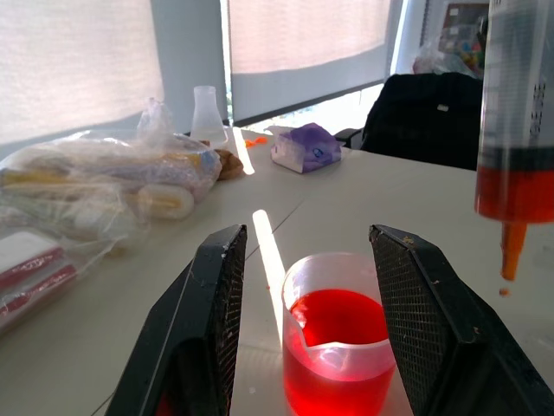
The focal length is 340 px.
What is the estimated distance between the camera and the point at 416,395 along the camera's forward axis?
2.76 inches

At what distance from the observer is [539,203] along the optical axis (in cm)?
16.2

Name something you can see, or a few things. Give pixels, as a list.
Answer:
- small orange drop (503, 290)

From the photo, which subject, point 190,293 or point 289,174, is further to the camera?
point 289,174

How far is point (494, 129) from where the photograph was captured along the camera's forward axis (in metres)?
0.16

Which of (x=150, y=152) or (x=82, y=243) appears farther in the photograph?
(x=150, y=152)

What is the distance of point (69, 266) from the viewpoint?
0.37 metres

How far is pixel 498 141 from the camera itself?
16.4cm

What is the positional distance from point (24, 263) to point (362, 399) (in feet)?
1.11

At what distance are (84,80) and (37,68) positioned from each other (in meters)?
0.09

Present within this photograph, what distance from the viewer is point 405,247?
0.08 meters

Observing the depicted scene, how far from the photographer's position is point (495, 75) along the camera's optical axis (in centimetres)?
15.9

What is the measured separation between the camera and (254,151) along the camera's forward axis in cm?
76.9

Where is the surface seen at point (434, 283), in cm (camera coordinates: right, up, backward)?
(3.1, -1.5, -6.7)

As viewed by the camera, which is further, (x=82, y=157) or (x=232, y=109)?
(x=232, y=109)

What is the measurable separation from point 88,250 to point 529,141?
0.42 meters

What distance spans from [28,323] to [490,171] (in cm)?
42.4

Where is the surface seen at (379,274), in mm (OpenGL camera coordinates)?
(29, -19, -96)
